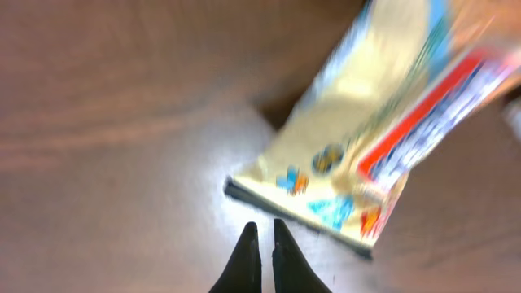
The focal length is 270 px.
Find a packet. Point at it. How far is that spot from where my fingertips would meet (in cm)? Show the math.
Where the fingertips would meet: pixel (257, 242), depth: about 9.5 cm
Packet: pixel (393, 92), depth: about 18.2 cm
Ahead = object depth - fingertip depth = 18.2 - 9.5 = 8.7 cm
Right of the fingertips: about 9.4 cm
Down from the fingertips: about -7.2 cm
Straight-line distance = sqrt(ahead^2 + right^2 + down^2) = sqrt(8.7^2 + 9.4^2 + (-7.2)^2) = 14.7 cm
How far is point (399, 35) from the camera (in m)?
0.170
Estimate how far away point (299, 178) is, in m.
0.212
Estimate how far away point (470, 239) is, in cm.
22.6
